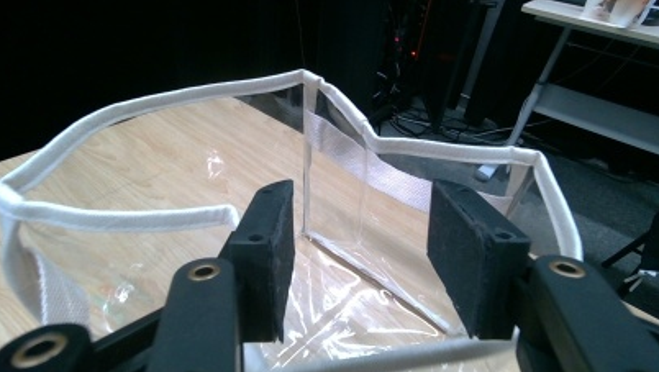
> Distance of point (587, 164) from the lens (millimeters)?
1817 mm.
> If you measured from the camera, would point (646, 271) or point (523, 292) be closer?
Point (523, 292).
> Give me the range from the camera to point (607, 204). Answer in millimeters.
1584 mm.
